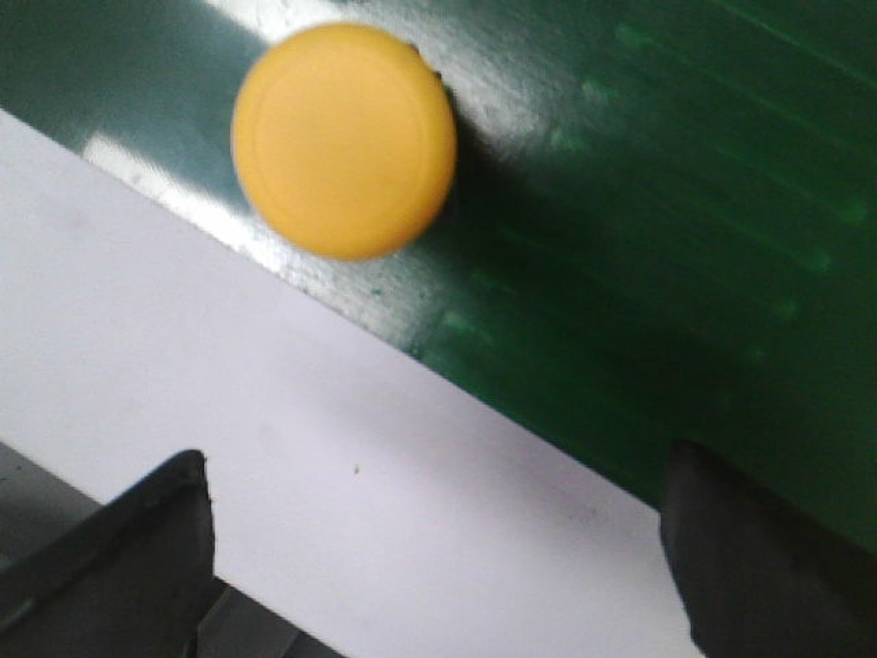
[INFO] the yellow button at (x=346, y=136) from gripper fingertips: 65 mm
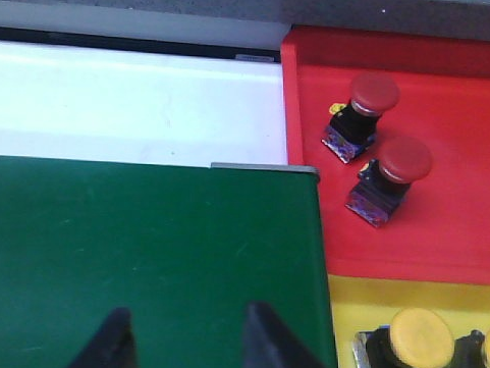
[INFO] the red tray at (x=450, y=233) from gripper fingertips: 369 mm
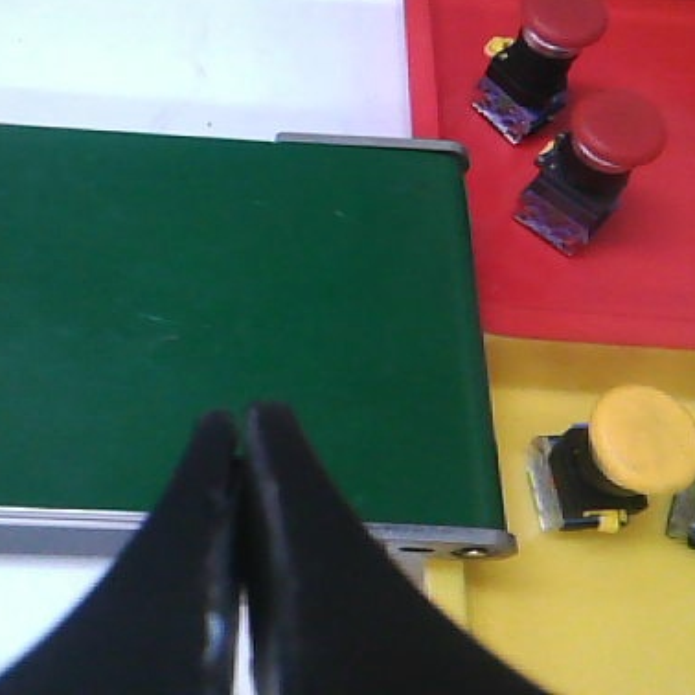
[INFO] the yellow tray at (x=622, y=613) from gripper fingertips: 289 mm
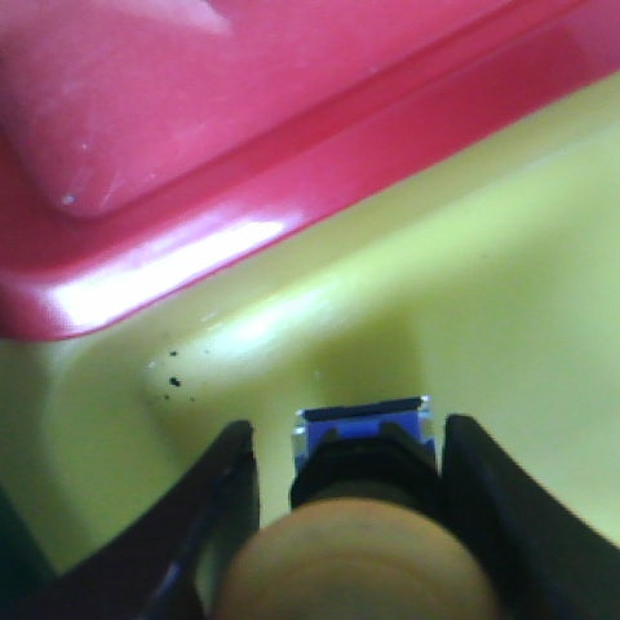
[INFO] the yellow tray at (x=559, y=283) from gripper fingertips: 72 mm
